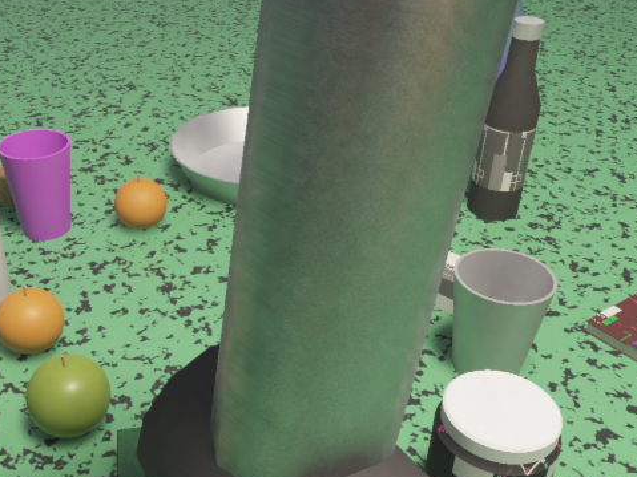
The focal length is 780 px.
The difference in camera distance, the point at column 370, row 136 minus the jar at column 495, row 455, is -27cm.
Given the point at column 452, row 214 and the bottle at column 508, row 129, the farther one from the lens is the bottle at column 508, row 129.
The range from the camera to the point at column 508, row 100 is 89cm.
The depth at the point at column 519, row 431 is 53cm.
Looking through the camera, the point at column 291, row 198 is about 26cm away.
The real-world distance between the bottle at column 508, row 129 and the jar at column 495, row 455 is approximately 47cm.
